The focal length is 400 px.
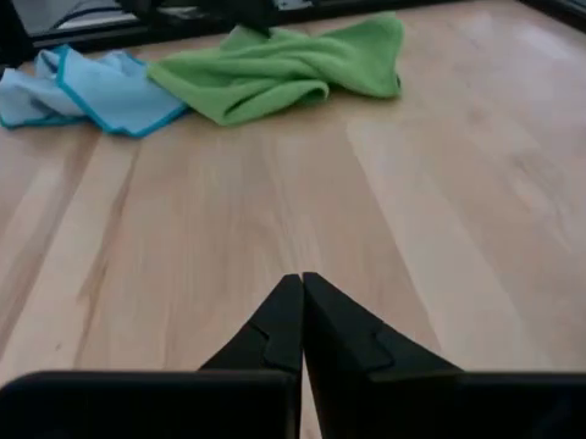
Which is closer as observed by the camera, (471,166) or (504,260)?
(504,260)

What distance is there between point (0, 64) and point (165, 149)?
408mm

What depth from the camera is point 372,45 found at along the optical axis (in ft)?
1.33

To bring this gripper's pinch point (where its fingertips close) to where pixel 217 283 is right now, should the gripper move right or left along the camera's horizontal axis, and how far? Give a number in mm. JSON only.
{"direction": "left", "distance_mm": 48}

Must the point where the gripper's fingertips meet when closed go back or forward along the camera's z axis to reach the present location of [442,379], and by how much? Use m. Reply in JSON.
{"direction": "back", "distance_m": 0.071}

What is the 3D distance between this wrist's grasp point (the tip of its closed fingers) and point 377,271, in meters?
0.14

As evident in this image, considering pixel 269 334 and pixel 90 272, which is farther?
pixel 90 272

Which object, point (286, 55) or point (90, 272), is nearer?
point (90, 272)

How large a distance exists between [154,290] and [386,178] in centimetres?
18.4

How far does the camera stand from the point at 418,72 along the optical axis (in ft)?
1.42

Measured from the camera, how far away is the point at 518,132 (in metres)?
0.34

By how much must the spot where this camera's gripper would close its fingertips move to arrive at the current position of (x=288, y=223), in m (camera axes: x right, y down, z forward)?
(-0.005, -0.016, 0.164)

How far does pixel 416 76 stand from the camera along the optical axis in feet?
1.40

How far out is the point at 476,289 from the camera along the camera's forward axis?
0.23 m

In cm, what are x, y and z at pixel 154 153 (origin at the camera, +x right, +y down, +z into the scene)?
(-12.7, -6.1, 35.1)

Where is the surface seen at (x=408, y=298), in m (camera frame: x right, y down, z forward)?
(0.063, 0.044, 0.224)

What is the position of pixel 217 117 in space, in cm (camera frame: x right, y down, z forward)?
(-7.2, -9.7, 37.4)

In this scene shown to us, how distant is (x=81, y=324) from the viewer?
0.22 meters

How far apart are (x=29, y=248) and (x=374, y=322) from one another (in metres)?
0.28

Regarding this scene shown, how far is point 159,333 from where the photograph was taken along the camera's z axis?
21.4 centimetres

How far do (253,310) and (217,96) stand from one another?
0.742ft

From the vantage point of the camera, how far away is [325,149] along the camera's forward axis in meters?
0.34

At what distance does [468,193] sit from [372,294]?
11.4 cm

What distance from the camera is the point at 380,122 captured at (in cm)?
36.2

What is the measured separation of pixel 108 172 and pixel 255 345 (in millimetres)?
316

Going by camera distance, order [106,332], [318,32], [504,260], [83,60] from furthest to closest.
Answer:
[318,32]
[83,60]
[504,260]
[106,332]

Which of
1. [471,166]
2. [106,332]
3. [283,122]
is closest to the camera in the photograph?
[106,332]
